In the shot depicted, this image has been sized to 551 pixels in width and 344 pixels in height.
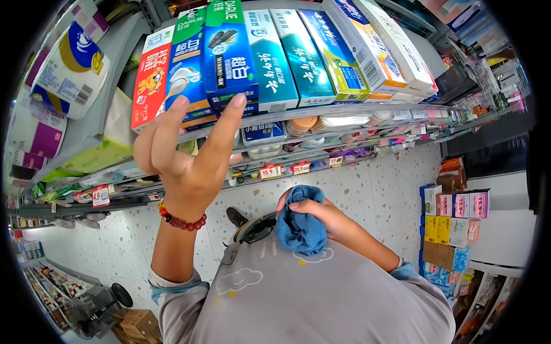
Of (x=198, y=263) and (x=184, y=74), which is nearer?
(x=184, y=74)

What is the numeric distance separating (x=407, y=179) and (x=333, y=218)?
1.884 metres

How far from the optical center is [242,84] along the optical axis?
5.49 inches

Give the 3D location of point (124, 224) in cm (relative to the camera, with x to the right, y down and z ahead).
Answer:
(-132.0, 47.6, 109.4)

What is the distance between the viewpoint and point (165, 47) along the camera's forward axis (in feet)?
0.500

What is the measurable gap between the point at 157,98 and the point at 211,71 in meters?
0.068

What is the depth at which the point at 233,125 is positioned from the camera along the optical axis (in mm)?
149

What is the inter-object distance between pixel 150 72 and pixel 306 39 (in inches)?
8.30

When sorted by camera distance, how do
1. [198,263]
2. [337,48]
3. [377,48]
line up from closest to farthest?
[377,48], [337,48], [198,263]

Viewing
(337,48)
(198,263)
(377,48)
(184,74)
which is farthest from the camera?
(198,263)

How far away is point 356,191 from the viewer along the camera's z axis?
1457mm

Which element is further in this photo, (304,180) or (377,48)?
(304,180)

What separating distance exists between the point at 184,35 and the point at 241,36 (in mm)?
80

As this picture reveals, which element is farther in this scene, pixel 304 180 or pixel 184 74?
pixel 304 180

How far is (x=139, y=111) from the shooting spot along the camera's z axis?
142 millimetres

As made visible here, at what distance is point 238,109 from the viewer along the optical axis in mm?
148

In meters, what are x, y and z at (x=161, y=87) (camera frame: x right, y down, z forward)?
(-0.119, -0.089, 0.147)

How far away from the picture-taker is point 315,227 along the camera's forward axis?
258mm

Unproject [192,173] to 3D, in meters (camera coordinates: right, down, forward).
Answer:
(-0.076, 0.002, 0.157)

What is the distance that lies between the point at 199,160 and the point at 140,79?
13.4 cm

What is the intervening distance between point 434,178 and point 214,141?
256.0cm

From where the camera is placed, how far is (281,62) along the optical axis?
19.1 cm

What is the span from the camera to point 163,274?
22.8cm
